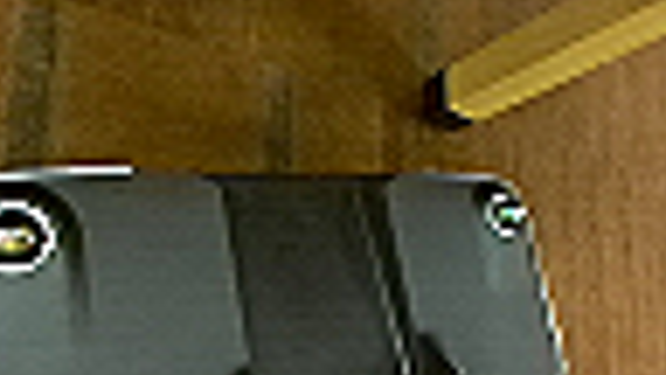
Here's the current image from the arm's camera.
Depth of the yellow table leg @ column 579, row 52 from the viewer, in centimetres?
Depth: 87.1cm.
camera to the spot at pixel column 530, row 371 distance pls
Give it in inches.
29.2in or so.
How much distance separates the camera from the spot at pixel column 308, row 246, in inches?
It's roughly 26.7in from the lens.
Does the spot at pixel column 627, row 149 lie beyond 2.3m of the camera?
no
